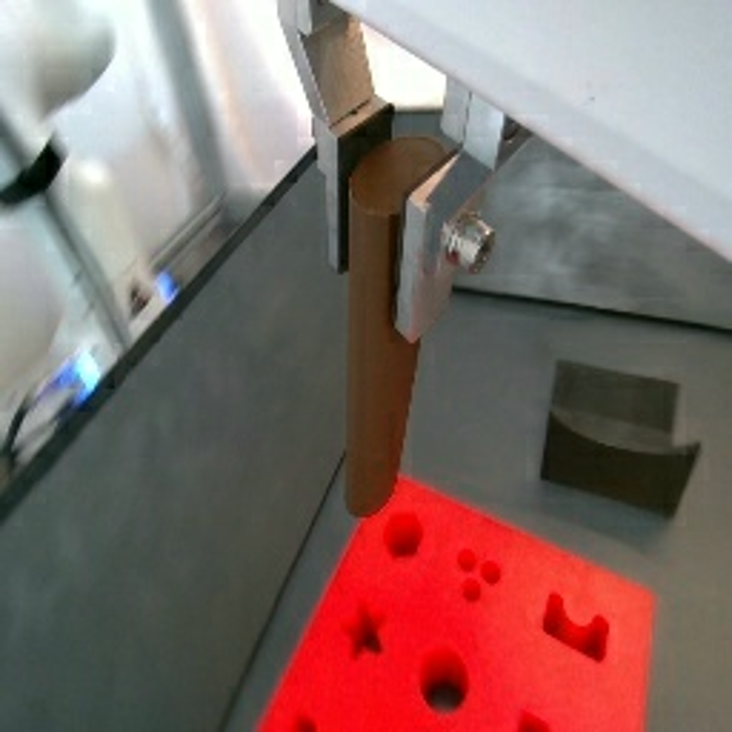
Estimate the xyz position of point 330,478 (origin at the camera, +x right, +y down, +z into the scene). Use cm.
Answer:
(-3.0, 9.1, 49.6)

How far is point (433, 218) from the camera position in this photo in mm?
104

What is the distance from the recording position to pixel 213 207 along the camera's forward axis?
3.341 ft

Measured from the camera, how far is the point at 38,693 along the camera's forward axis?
12.28 inches

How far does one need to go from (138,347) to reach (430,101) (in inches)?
21.28

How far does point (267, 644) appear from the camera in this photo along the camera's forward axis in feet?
1.34

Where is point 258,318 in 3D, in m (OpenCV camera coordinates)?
(-0.109, -0.042, 0.497)

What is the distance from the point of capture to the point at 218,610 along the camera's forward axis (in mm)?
394

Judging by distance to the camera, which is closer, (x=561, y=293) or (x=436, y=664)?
(x=436, y=664)

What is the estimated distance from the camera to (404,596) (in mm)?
363

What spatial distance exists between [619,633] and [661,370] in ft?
0.97

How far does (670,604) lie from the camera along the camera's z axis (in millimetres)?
373

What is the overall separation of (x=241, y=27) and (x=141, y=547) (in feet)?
2.49

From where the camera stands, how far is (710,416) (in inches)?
18.60

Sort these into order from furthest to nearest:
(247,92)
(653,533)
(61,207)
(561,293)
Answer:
(247,92)
(561,293)
(61,207)
(653,533)

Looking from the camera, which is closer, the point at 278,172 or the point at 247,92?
the point at 247,92

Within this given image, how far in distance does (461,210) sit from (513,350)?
20.09 inches

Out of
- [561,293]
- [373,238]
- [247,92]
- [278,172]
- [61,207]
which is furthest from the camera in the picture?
[278,172]

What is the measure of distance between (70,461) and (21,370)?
0.49 meters

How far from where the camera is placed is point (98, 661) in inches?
13.19

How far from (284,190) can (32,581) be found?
40.7 centimetres

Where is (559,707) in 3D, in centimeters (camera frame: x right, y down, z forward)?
(13.7, 17.2, 30.0)

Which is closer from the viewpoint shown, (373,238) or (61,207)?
(373,238)
